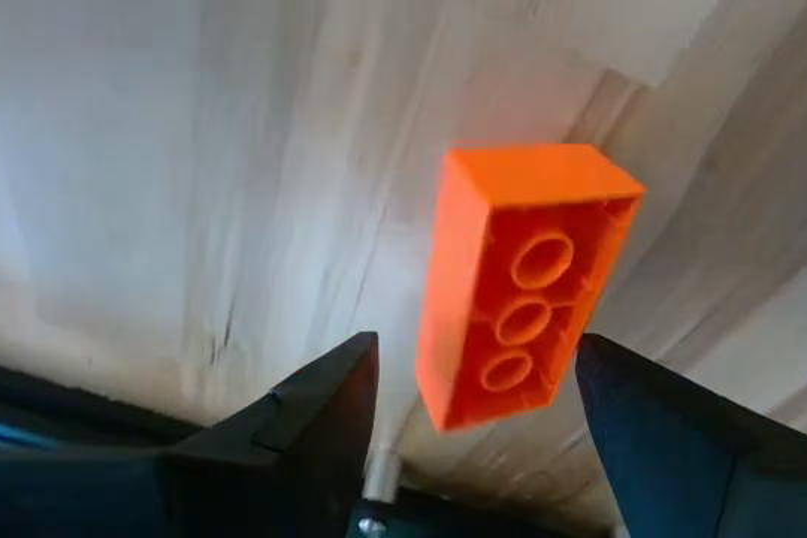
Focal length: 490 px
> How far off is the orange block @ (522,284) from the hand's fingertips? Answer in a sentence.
The distance from the fingertips to the orange block @ (522,284) is 2.9 centimetres.
